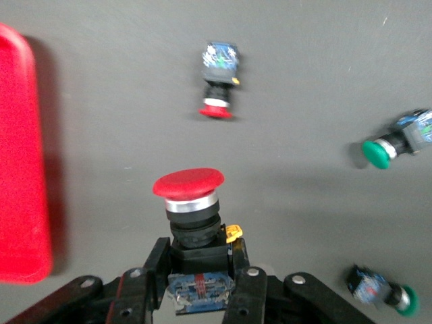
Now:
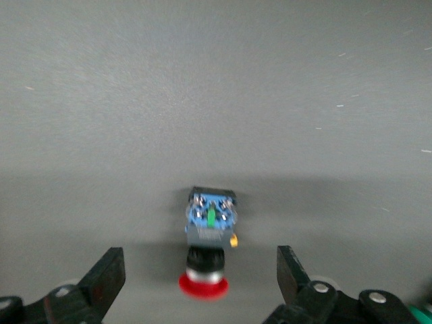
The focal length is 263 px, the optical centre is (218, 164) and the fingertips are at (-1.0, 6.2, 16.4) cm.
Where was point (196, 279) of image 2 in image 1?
[210, 104]
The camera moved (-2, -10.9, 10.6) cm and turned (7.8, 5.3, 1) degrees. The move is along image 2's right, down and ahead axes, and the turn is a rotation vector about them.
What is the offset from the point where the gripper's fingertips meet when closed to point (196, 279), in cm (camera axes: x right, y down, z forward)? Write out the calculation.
Match in image 1: (210, 104)
Lens distortion: small
With the camera's turn undone = (210, 104) rotated by (-7.8, -5.3, -1) degrees = (185, 141)
Disparity in y = 141 − 279 = -138 px
Pixels from centre = 141 − 164 = -23 px
Depth = (focal length × move down − pixels from centre × move ahead) / disparity = (263 × (-10.9) − (-23) × 10.6) / (-138) = (-2866.7 − (-243.8)) / (-138) = -2622.9 / (-138) = 19.0 cm
Right of the camera = (x − centre x) × depth / focal length = (196 − 218) × 19.0 / 263 = -1.6 cm
Down from the camera = (y − centre y) × depth / focal length = (279 − 164) × 19.0 / 263 = 8.3 cm
Offset = (right, down, depth) − fingertips = (-1.6, 8.3, 19.0) − (-1.0, 6.2, 16.4) = (-0.6, 2.1, 2.6) cm
Would closing now pinch that exact spot? no
